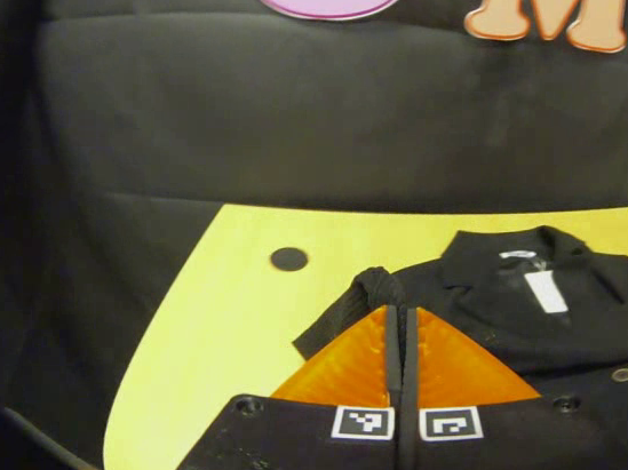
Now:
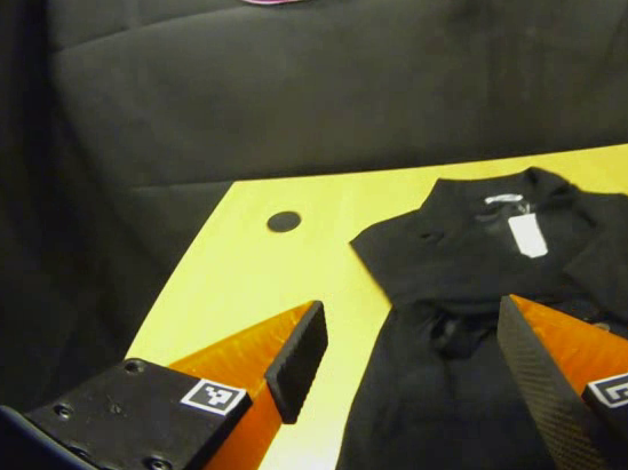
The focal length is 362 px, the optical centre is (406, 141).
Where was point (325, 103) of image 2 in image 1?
[337, 134]
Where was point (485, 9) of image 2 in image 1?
[517, 64]
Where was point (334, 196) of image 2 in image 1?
[343, 236]
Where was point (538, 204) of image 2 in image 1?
[555, 262]
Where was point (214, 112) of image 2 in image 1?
[213, 124]
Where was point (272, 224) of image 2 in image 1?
[276, 260]
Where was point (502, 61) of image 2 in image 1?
[522, 116]
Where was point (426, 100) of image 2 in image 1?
[441, 145]
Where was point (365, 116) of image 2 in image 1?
[376, 153]
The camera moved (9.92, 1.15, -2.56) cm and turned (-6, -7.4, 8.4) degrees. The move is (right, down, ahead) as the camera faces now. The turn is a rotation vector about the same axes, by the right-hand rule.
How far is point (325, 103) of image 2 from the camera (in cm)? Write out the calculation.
Match in image 1: (337, 134)
Lens distortion: too large to triangulate
Depth ≈ 61.7 cm
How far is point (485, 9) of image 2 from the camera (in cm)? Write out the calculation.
Match in image 1: (517, 64)
Lens distortion: too large to triangulate
Depth ≈ 55.1 cm
